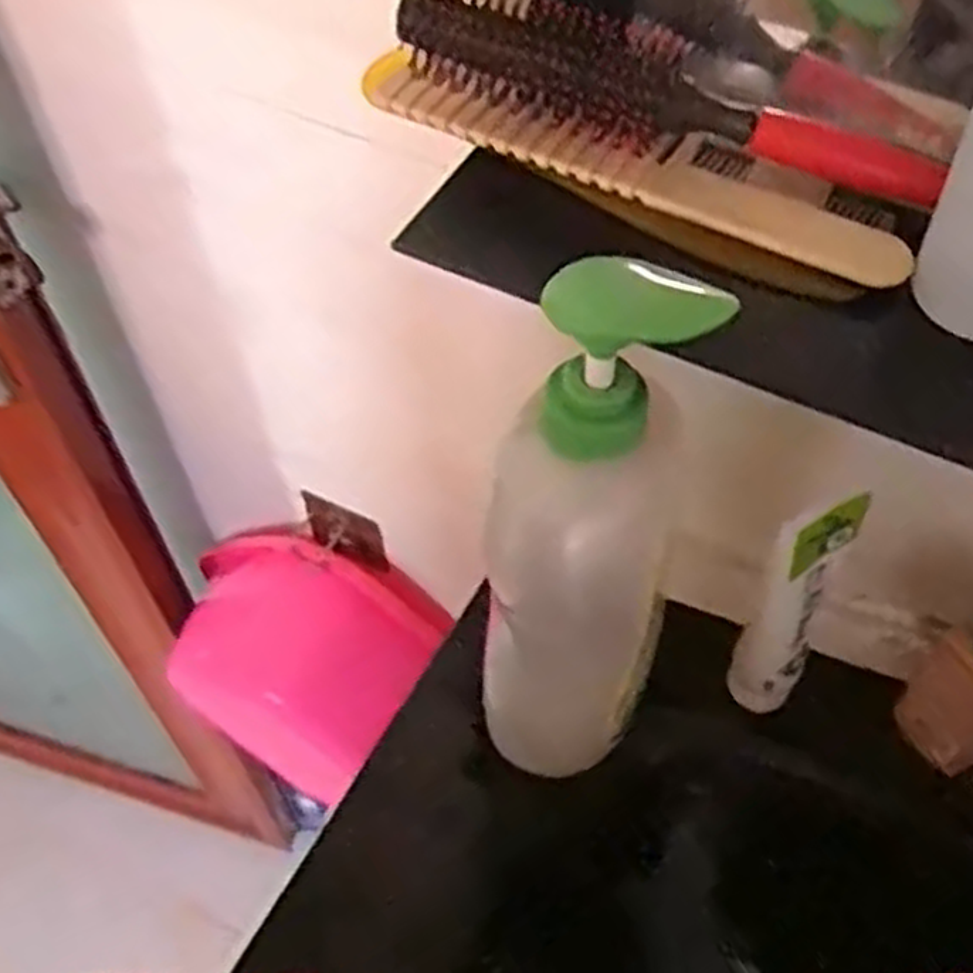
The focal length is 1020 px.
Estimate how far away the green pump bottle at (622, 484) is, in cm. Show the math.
Edge pixels: (648, 261), (521, 768)
Actual size ≈ 19.7 cm
Size in the image = √((648 − 521)² + (768 − 261)²) = 523 px
Distance from the camera = focal length × actual size / size in the image = 1020 × 19.7 / 523 = 38.4 cm
